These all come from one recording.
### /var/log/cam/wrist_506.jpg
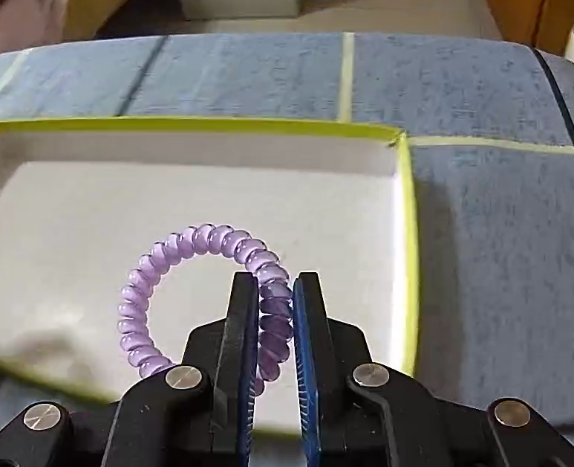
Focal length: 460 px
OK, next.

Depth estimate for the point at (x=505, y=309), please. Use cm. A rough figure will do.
About 20 cm
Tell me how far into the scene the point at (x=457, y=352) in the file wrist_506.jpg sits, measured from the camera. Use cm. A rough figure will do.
About 19 cm
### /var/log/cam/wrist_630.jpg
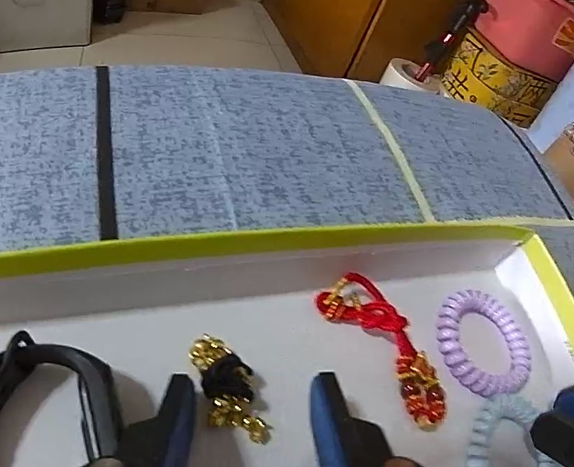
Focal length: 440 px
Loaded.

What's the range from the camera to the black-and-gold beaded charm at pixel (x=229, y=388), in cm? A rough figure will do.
About 12 cm
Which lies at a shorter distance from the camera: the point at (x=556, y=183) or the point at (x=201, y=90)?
The point at (x=201, y=90)
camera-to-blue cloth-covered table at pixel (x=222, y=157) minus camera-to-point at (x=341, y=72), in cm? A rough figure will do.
About -85 cm
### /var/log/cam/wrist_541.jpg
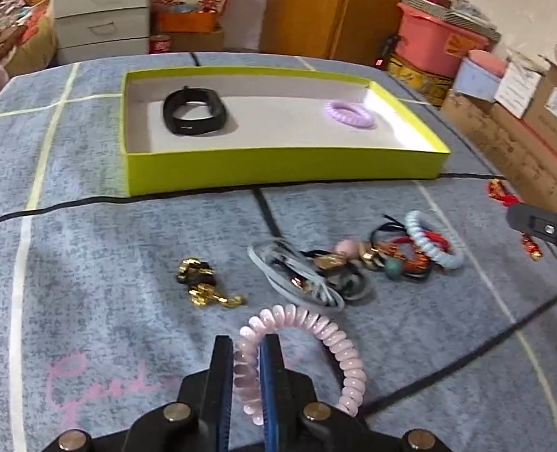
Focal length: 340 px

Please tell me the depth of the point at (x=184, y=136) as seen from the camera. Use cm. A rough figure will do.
About 27 cm
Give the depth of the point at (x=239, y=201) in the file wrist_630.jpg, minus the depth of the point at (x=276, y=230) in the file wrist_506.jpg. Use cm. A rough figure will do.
-5 cm
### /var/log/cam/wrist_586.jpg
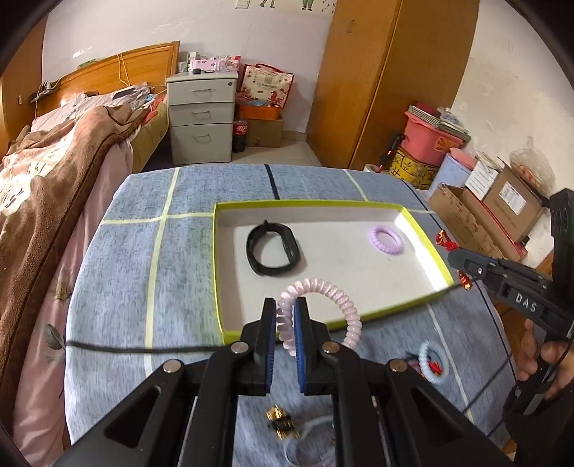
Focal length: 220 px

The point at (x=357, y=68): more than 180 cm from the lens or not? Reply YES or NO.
NO
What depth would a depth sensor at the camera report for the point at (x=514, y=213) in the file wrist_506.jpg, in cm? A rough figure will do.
About 23 cm
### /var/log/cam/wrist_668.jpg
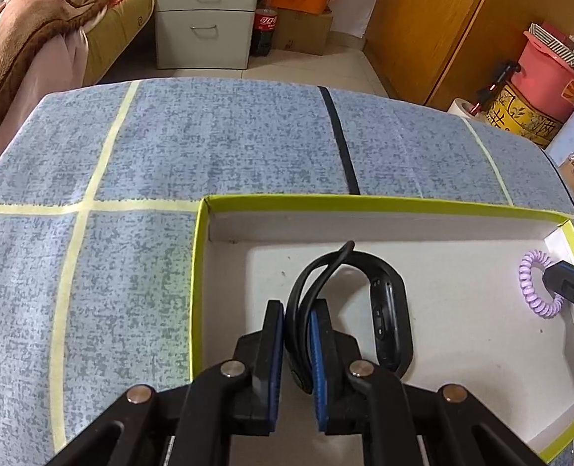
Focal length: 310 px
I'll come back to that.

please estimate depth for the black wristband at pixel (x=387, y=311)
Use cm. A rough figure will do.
About 12 cm
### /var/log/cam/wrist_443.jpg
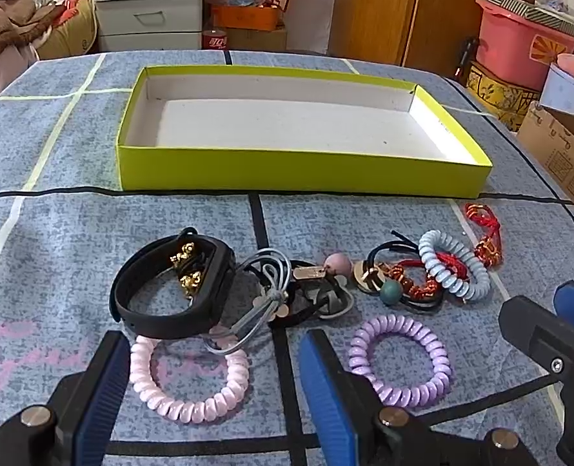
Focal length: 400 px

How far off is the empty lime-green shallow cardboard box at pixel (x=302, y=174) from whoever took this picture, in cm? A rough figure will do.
About 26 cm
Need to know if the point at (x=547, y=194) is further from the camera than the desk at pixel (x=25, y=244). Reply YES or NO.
YES
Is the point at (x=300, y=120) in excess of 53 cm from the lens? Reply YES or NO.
NO
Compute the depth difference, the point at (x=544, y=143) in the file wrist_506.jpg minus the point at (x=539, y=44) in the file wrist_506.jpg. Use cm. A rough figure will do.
About -62 cm
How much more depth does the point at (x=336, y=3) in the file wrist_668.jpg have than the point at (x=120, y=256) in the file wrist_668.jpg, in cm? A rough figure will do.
About 111 cm
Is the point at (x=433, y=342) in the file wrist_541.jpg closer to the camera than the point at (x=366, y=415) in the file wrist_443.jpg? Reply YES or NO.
NO
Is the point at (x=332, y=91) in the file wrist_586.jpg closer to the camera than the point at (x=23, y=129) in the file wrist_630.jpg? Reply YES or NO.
NO
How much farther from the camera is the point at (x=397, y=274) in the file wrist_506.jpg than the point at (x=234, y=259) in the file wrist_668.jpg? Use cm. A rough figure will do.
7 cm
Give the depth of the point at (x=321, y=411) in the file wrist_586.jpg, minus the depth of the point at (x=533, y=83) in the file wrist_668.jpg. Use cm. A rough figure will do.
-50 cm
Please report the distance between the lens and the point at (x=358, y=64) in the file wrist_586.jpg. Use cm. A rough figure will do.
About 81 cm
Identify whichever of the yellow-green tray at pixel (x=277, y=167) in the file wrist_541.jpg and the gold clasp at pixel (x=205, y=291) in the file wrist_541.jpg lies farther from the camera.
The yellow-green tray
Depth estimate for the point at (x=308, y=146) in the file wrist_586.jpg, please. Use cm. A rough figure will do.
About 167 cm
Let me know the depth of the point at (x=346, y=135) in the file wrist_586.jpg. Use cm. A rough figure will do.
About 106 cm
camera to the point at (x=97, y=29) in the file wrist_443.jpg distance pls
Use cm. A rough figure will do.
About 116 cm
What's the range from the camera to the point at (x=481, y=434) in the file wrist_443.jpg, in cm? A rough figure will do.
About 16 cm
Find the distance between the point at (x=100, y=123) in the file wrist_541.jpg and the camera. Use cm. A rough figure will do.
About 26 cm
